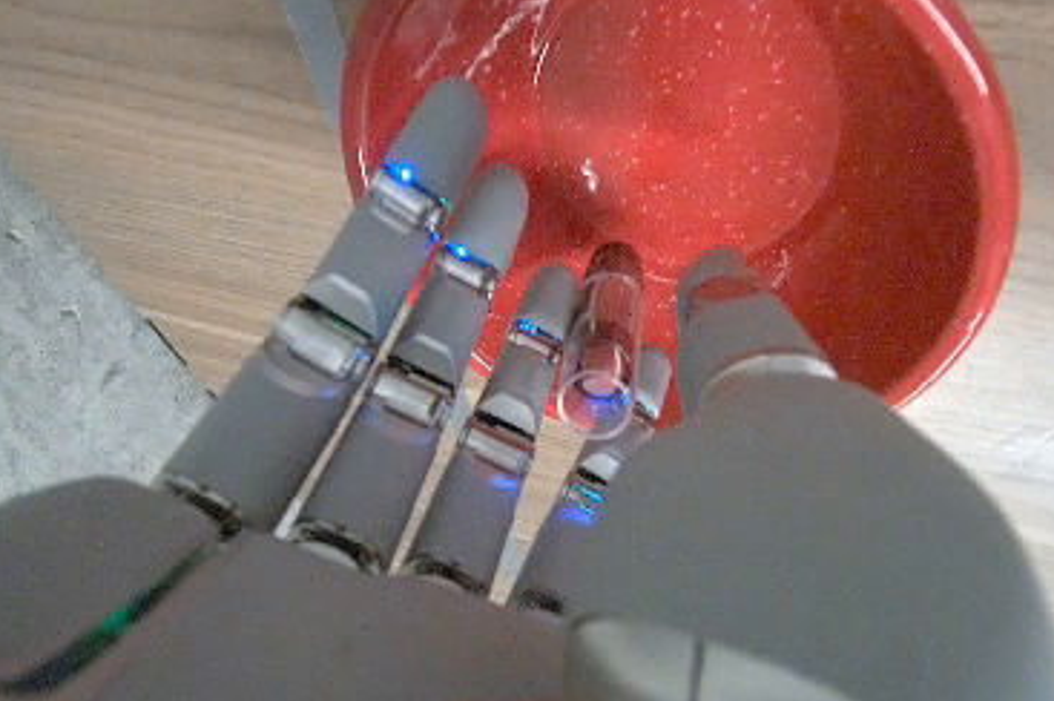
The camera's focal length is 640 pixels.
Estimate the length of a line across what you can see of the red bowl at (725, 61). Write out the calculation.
Real span ~ 14.3 cm
Opposite edges: (344, 109), (1014, 165)
Apparent span = sqrt((1014 - 344)**2 + (165 - 109)**2) = 672 px
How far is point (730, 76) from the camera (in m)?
0.172
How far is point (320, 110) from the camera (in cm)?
23.2
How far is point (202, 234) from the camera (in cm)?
31.7
